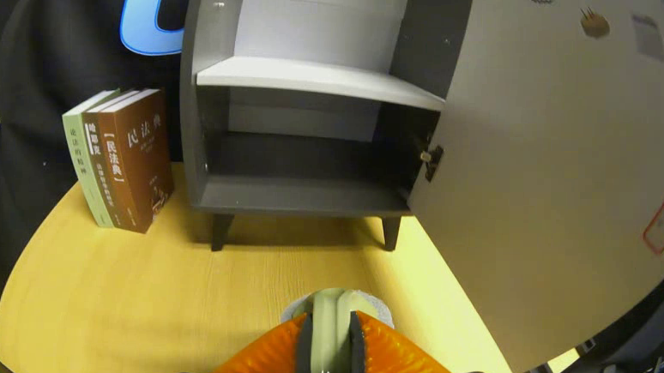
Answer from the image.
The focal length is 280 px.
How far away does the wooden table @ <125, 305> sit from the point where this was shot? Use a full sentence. The camera sees the wooden table @ <125, 305> at a depth of 27.8 centimetres.
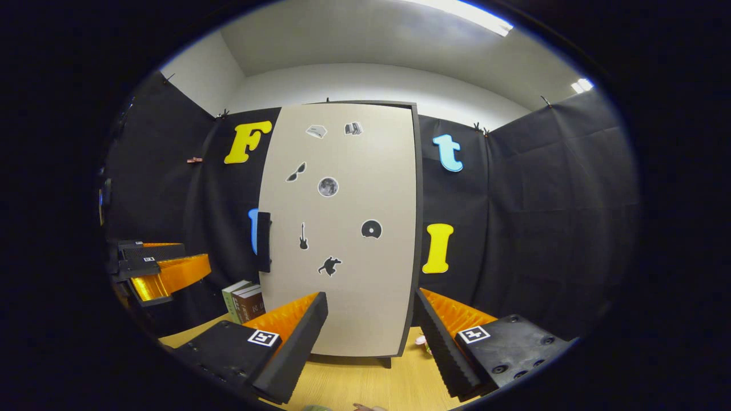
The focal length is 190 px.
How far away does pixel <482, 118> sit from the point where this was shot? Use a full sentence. The camera sees pixel <482, 118> at a depth of 97.9 centimetres.
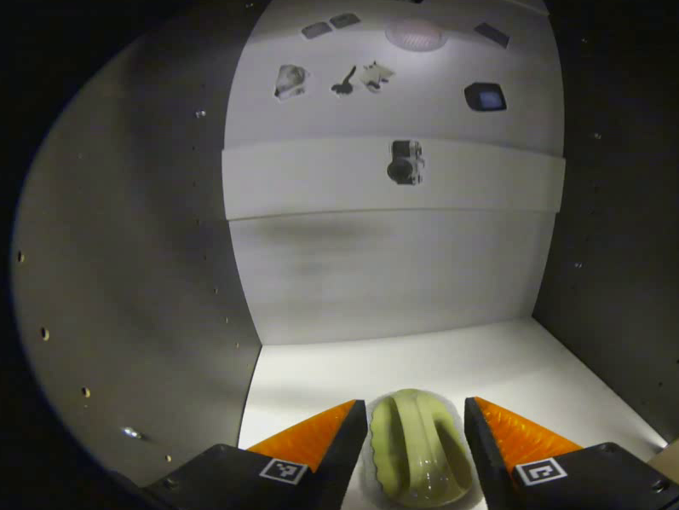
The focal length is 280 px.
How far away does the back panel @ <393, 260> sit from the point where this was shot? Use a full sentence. The camera sees the back panel @ <393, 260> at a depth of 25.6 centimetres.
